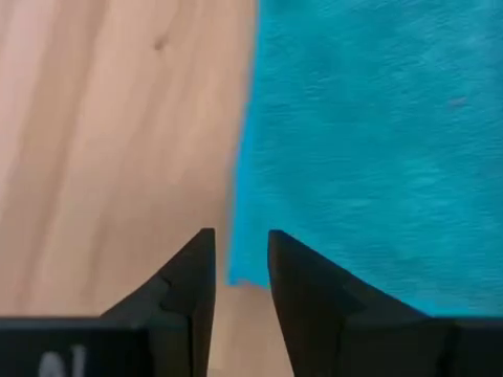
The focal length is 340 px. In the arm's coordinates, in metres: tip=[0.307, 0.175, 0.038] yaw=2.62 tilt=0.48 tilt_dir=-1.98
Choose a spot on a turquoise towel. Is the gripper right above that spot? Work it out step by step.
Turquoise towel: pixel (395, 163)
Where the gripper would land: (246, 241)
Offset right in the image: about 0.067 m
Offset up in the image: about 0.035 m
Image right, in the arm's axes = (cos(yaw), sin(yaw)) = (cos(2.62), sin(2.62)) = (-0.867, 0.498)
Image up, in the arm's axes = (-sin(yaw), cos(yaw)) = (-0.498, -0.867)
Move = offset right * image right + offset up * image up = 0.067 * (-0.867, 0.498) + 0.035 * (-0.498, -0.867) = (-0.076, 0.003) m
Target = tip + move = (0.307, 0.175) + (-0.076, 0.003) = (0.231, 0.178) m
Length of the move = sqrt((-0.076)^2 + 0.003^2) = 0.076 m
Lined up (within 0.02 m)? 0.076 >= 0.02, so no
